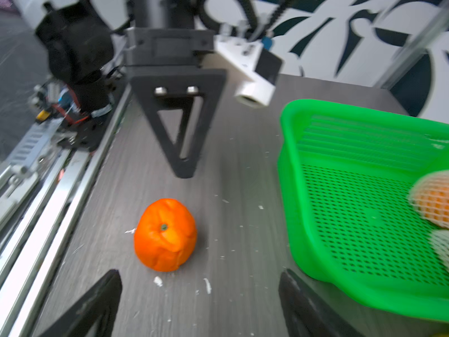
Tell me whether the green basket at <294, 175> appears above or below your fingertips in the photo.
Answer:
above
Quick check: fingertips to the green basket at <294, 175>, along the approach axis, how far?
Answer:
127 mm
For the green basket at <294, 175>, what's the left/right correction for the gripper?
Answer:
102 mm right
